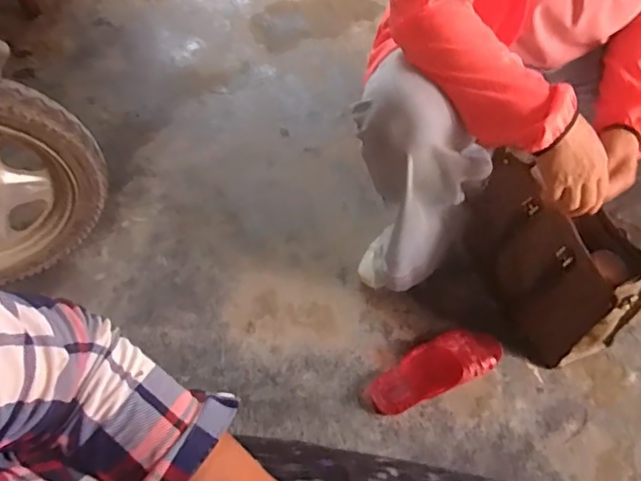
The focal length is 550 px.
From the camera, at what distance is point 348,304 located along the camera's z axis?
971 millimetres

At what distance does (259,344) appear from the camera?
922mm

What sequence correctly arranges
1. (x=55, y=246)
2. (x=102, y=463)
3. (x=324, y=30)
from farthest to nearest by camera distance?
1. (x=324, y=30)
2. (x=55, y=246)
3. (x=102, y=463)

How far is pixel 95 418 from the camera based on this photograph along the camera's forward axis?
1.223 feet

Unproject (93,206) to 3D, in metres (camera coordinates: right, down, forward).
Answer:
(-0.374, -0.055, 0.912)

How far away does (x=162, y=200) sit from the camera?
111.8 centimetres

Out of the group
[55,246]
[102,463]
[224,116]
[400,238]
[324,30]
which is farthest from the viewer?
[324,30]

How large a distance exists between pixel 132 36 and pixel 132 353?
119.0 cm

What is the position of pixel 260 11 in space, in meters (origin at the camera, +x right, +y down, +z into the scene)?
(-0.160, -0.610, 1.476)

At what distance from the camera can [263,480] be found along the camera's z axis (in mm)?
400

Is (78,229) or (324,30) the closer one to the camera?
(78,229)

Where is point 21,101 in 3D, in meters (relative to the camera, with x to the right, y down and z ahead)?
(-0.401, -0.186, 0.742)

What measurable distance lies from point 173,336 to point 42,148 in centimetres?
35.7

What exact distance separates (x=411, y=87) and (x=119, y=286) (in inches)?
23.13

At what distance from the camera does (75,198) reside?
891mm

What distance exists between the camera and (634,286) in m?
0.78

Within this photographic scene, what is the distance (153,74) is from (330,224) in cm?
61.5

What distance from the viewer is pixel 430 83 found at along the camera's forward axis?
672 mm

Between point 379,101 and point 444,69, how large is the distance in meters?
0.08

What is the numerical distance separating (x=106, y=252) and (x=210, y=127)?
39.0cm

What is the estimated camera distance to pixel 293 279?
976 mm

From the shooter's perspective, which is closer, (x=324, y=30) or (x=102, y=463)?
(x=102, y=463)

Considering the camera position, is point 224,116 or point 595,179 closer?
point 595,179
